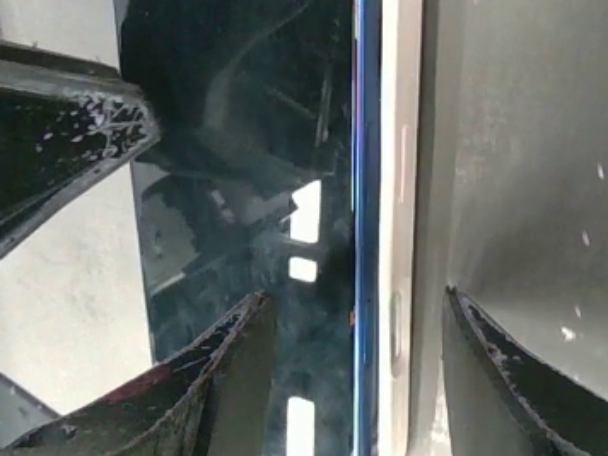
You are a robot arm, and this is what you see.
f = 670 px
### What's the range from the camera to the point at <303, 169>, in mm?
147

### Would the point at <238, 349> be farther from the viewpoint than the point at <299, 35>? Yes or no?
no

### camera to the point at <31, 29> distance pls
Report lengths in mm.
232

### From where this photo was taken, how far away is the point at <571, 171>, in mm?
125

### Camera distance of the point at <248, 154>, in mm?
156

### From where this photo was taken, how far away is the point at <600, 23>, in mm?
113

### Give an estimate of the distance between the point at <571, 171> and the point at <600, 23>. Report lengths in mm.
28

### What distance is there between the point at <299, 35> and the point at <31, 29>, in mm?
134

